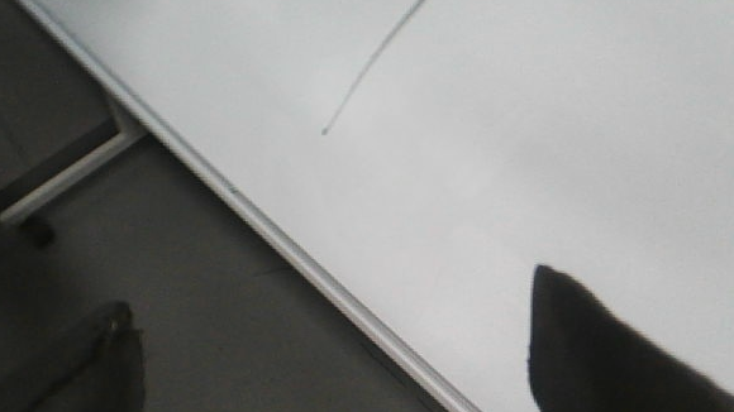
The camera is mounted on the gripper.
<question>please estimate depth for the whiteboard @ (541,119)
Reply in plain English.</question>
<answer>About 35.1 centimeters.</answer>
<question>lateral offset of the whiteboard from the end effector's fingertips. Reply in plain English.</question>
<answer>Best guess: 11.5 centimeters to the right.</answer>
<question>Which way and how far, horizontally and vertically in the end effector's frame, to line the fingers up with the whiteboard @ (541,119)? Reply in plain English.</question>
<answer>It's 11.5 centimeters to the right and 2.5 centimeters down in the gripper's frame.</answer>
